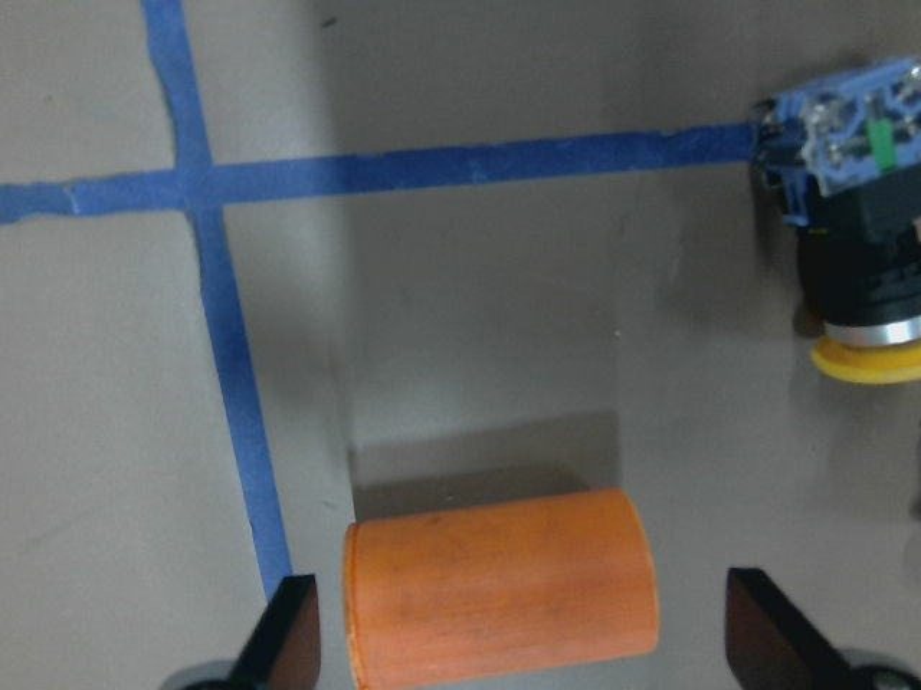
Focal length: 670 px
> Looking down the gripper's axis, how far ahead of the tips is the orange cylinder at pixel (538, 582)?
1.0 centimetres
